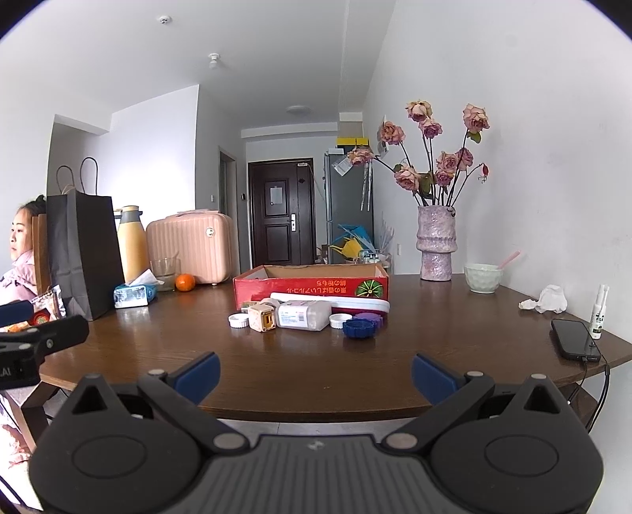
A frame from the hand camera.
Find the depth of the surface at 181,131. 2.714 m
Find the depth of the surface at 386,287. 0.579 m
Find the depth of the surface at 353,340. 0.447 m
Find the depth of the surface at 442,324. 0.496 m
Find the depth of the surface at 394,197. 2.286 m
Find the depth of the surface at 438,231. 0.834 m
